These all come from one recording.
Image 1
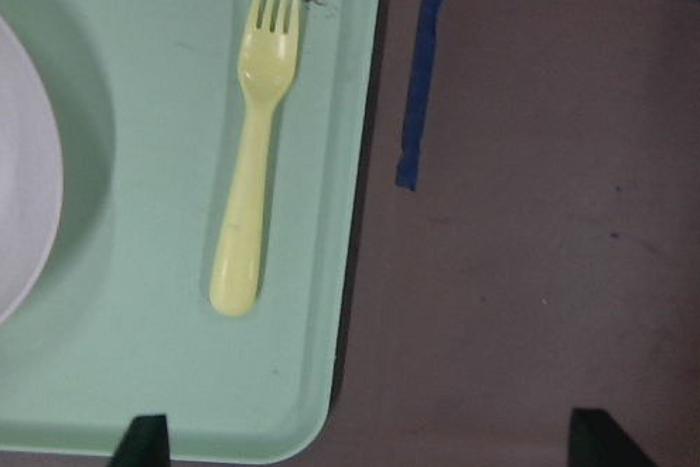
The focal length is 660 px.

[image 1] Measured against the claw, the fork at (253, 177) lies left.
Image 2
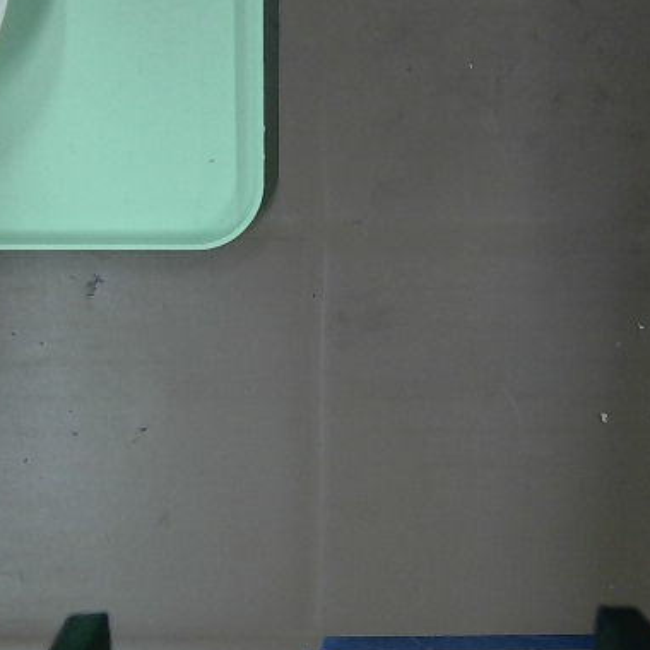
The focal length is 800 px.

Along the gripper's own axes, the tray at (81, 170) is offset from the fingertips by 12 cm to the left, 12 cm up and 26 cm forward.
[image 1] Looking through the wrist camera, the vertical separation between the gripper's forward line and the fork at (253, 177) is 5 cm up.
